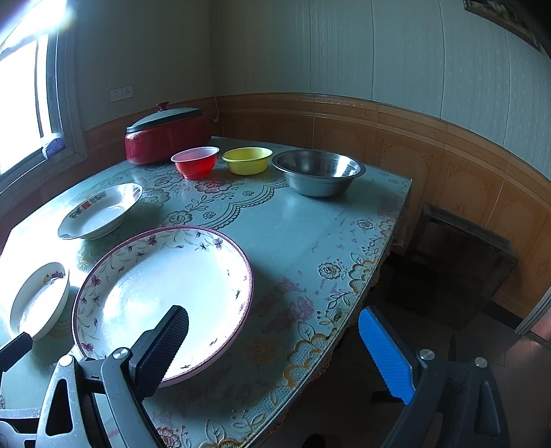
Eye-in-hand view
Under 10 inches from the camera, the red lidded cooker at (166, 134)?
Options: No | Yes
No
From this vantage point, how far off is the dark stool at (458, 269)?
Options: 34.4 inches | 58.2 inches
34.4 inches
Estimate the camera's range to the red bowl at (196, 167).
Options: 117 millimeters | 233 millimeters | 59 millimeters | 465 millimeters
465 millimeters
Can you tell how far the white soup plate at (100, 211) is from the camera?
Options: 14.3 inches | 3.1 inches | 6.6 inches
14.3 inches
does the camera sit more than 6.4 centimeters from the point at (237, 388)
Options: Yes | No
Yes
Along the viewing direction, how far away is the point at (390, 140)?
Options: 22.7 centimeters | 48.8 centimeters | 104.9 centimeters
104.9 centimeters
